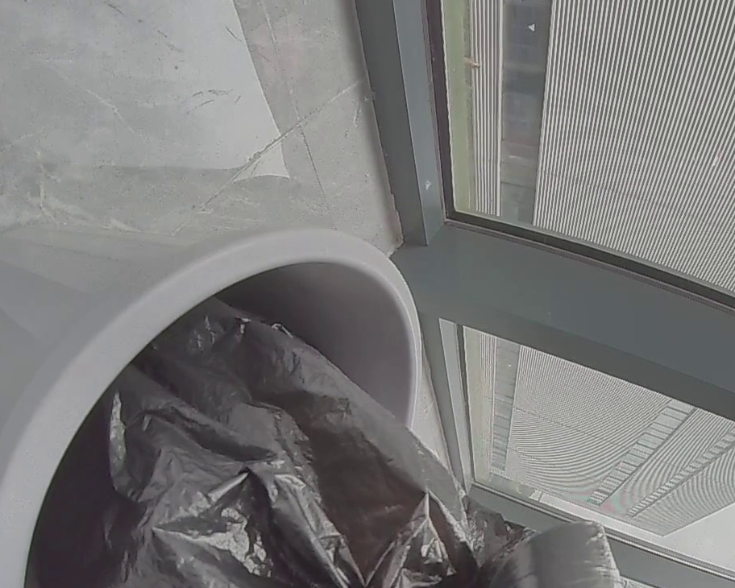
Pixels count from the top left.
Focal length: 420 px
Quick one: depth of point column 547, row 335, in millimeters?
around 531 mm
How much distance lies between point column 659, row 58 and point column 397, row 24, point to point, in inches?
around 11.0 in
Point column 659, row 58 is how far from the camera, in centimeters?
around 36.4 cm
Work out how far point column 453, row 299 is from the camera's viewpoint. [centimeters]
around 59.0 cm
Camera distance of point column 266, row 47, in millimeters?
around 371 mm
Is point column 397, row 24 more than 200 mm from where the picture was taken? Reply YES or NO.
YES
